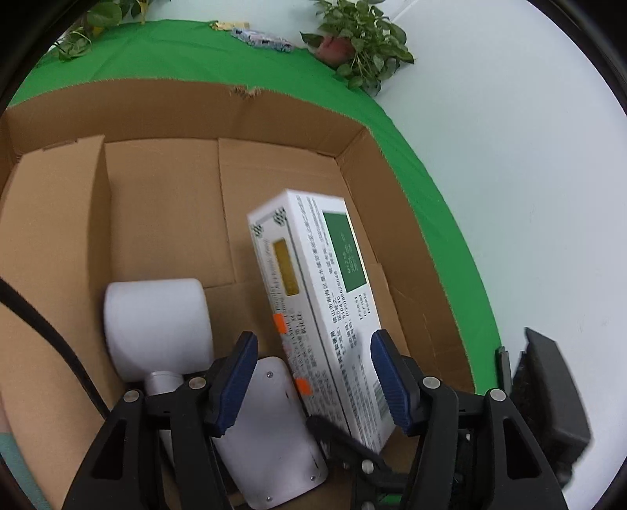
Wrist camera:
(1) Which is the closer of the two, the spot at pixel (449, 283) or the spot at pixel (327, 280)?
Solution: The closer one is the spot at pixel (327, 280).
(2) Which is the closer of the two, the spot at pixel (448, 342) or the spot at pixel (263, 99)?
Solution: The closer one is the spot at pixel (263, 99).
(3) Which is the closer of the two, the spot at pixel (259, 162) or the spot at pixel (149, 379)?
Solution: The closer one is the spot at pixel (149, 379).
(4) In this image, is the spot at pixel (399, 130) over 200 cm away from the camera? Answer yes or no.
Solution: no
